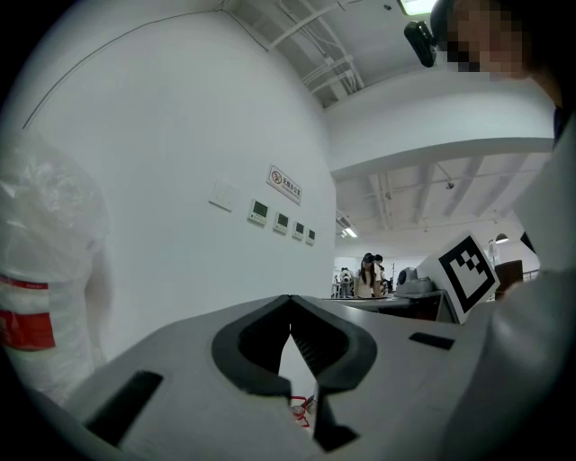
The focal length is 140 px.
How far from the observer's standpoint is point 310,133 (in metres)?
1.030

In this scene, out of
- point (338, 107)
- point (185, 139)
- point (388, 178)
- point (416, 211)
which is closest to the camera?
point (185, 139)

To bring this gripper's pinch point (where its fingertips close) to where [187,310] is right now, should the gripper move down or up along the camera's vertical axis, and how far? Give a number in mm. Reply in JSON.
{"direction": "down", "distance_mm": 179}

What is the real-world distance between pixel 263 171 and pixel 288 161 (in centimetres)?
23.3

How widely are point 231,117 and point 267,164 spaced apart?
272 mm

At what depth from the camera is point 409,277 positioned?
0.124 m

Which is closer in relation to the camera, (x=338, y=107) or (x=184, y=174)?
(x=184, y=174)

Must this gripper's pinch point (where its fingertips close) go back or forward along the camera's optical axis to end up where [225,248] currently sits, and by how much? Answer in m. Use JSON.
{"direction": "forward", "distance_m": 0.315}

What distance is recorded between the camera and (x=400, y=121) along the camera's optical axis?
2.972 ft

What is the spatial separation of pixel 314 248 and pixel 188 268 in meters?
0.692

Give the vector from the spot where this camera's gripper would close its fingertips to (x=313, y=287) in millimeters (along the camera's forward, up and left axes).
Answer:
(694, -313, -134)

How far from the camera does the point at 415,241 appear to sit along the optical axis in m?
4.241

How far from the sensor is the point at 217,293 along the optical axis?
0.379 m

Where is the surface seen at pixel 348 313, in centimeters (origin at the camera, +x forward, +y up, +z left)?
(7.2, -5.2, -3.6)

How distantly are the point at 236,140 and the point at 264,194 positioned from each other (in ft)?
0.868

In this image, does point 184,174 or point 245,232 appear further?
point 245,232

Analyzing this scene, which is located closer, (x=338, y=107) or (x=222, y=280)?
(x=222, y=280)

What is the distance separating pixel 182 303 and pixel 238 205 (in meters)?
0.368

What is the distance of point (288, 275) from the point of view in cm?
64.3

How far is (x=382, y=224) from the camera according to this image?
4.660 meters

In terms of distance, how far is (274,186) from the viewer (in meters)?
0.637

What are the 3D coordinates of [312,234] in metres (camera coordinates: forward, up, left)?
(0.859, -0.036, -0.140)

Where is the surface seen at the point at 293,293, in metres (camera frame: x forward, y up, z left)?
(0.658, -0.328, -0.016)

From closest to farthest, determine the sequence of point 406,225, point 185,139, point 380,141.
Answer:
point 185,139 → point 380,141 → point 406,225

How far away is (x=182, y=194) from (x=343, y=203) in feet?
13.832

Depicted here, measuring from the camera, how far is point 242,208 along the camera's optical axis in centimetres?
49.1

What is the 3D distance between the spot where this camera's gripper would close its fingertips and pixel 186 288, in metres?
0.380
